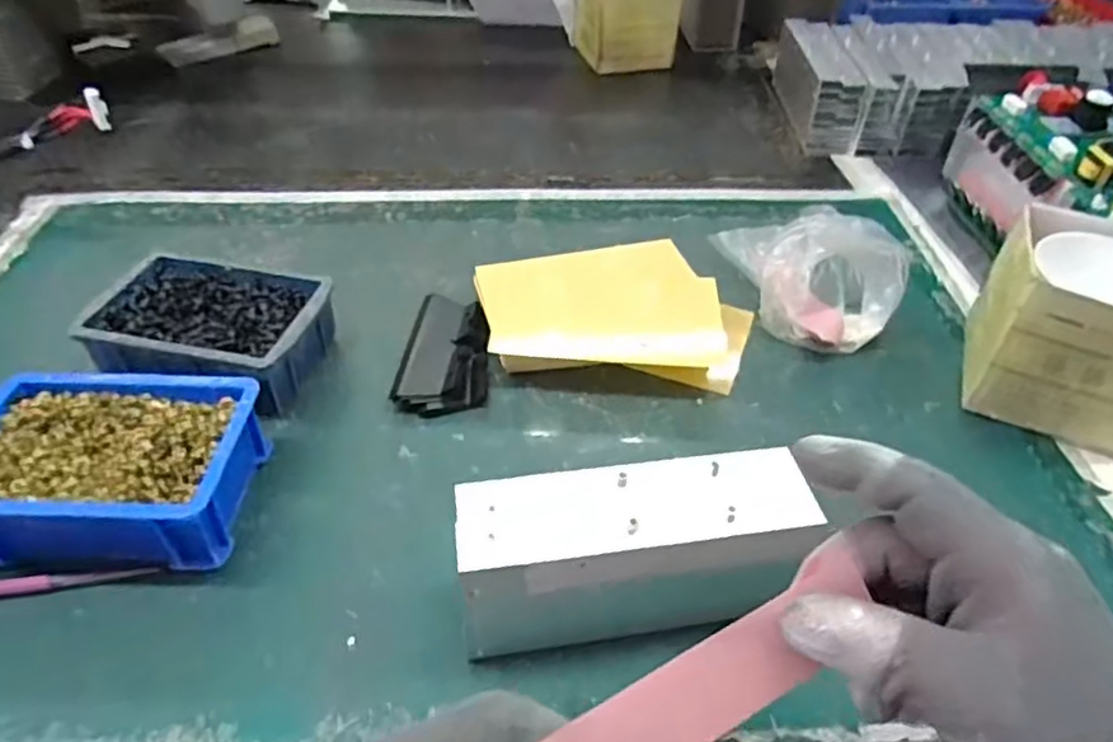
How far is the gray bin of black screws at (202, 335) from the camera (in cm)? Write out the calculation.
Endpoints: (80, 313), (328, 352)
Real size ≈ 17.3 cm
Size in pixels = √((328 − 80)² + (352 − 313)²) = 251 px
Focal length ≈ 730 px
Depth = focal length × real size ÷ size in pixels = 730 × 17.3 ÷ 251 = 50.3 cm
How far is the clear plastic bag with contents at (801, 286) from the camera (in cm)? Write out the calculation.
Endpoints: (714, 247), (906, 248)
Real size ≈ 14.6 cm
Size in pixels = √((906 − 714)² + (248 − 247)²) = 192 px
Depth = focal length × real size ÷ size in pixels = 730 × 14.6 ÷ 192 = 55.5 cm
